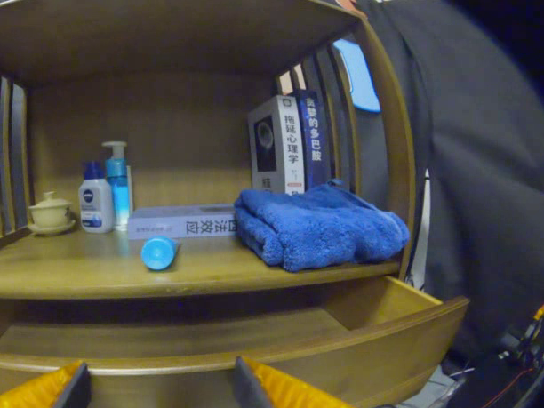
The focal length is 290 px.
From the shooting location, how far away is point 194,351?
285 millimetres

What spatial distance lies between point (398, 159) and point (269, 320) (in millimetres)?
297

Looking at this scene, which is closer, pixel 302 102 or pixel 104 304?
pixel 104 304

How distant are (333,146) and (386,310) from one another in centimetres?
27.7

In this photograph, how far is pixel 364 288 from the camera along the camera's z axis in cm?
34.8

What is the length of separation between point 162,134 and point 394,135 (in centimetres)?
42.7

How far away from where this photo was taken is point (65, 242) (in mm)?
346

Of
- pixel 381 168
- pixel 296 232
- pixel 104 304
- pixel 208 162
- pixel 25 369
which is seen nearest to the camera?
pixel 25 369

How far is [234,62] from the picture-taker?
0.529 m

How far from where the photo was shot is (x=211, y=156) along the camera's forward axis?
0.582 metres

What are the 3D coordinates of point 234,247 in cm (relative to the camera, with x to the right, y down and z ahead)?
(-4.7, 6.2, 35.9)

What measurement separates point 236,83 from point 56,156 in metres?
0.422

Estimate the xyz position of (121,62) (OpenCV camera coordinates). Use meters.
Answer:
(-0.243, -0.327, 0.442)

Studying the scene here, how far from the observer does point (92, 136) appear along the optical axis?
485 millimetres

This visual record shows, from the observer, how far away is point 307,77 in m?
0.492

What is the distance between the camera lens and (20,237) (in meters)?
0.357

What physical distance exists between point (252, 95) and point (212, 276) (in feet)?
1.663

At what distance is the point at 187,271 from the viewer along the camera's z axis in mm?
256

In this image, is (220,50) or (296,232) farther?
(220,50)

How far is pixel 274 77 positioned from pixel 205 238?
461mm

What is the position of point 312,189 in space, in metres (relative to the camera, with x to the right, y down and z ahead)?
(0.063, -0.026, 0.445)

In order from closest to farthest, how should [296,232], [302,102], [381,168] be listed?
1. [296,232]
2. [302,102]
3. [381,168]
